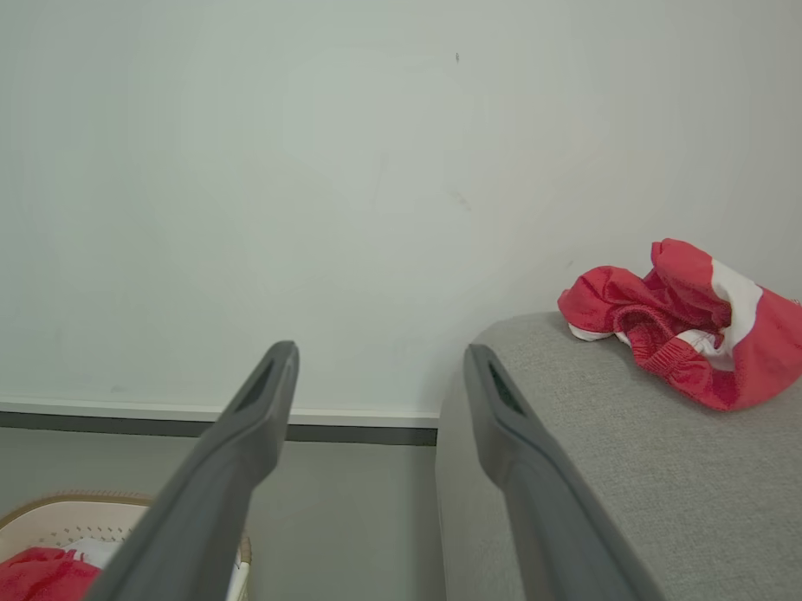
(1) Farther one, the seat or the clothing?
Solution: The clothing is the more distant one.
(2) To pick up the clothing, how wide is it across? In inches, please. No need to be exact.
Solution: 4 in, roughly.
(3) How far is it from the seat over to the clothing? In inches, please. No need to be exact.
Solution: Close to 5 in.
